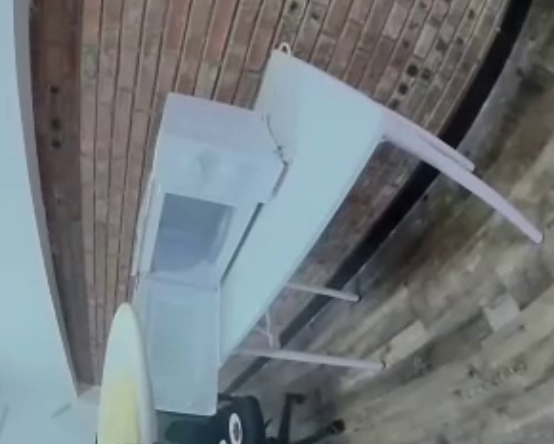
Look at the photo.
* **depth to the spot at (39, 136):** 79.0 centimeters
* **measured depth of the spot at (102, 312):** 141.7 centimeters
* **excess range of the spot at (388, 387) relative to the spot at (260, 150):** 47.9 centimeters
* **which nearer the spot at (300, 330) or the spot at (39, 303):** The spot at (39, 303)
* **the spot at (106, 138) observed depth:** 87.9 centimeters
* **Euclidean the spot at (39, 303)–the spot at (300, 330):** 152.2 centimeters
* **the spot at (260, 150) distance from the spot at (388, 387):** 102.4 centimeters
